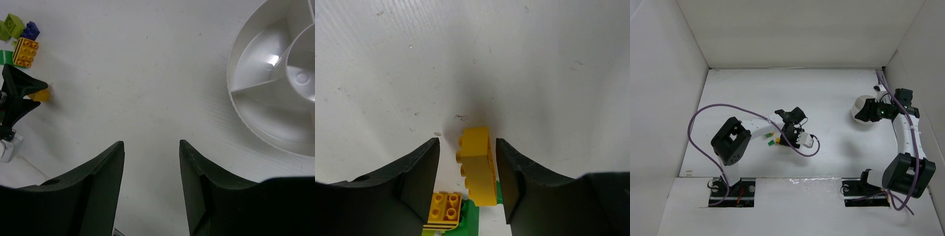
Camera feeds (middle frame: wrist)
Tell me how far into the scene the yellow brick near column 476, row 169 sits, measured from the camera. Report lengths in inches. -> 5.4 inches
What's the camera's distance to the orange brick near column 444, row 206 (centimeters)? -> 19.9 centimeters
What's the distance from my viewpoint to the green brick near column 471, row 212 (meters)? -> 0.208 meters
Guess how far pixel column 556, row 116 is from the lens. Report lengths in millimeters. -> 144 millimeters
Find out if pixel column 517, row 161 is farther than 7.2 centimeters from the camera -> yes
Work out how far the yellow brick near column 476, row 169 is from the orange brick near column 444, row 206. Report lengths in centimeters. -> 8.8 centimeters
